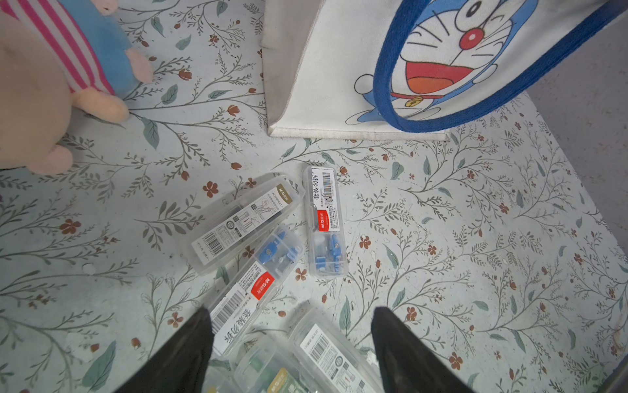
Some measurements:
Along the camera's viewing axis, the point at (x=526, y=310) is 0.314 metres out.
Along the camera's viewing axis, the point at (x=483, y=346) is 0.279 metres out.
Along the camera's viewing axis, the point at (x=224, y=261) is 0.231 metres out.
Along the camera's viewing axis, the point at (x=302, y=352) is 0.210 metres out.
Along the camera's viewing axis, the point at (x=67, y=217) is 0.206 metres out.
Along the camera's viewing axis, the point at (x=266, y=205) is 0.259 metres out.
